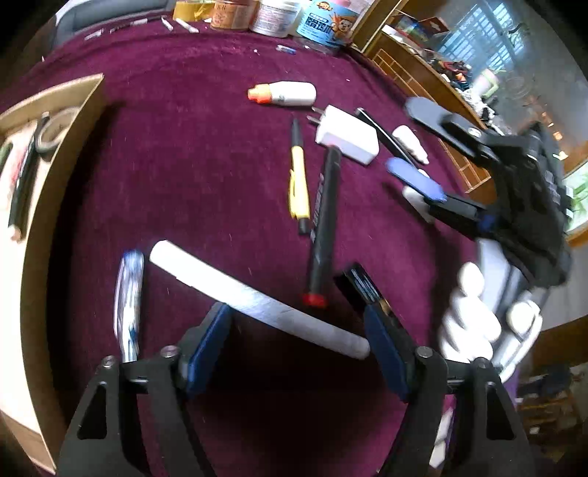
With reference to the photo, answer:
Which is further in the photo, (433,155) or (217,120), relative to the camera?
(433,155)

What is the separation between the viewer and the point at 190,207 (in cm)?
13.9

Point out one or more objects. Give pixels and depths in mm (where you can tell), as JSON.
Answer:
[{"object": "cardboard box", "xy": [62, 191]}, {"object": "orange-capped glue bottle", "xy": [283, 93], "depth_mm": 196}, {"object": "white charger", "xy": [347, 133], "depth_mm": 194}, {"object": "blue-and-white pen", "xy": [128, 304], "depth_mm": 97}, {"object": "black battery", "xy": [358, 286], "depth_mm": 148}, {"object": "white stick", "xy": [257, 297], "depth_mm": 123}]

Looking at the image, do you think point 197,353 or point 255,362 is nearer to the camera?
point 197,353

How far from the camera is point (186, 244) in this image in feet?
0.427

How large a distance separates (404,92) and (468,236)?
0.385 meters

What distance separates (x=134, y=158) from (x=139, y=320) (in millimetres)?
121

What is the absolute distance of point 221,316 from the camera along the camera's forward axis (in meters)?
0.100

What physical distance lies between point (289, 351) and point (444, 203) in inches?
7.16

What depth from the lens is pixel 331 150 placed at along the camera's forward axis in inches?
7.72

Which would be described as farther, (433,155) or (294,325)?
(433,155)

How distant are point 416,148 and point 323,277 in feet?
0.850

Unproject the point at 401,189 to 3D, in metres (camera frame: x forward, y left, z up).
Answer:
(0.237, -0.125, 0.067)

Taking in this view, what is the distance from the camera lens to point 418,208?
0.762 ft

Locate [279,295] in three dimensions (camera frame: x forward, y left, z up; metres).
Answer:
(0.142, 0.010, -0.030)

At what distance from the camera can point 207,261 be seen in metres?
0.132

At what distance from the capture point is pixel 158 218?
5.04 inches

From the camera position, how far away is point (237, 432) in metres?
0.099
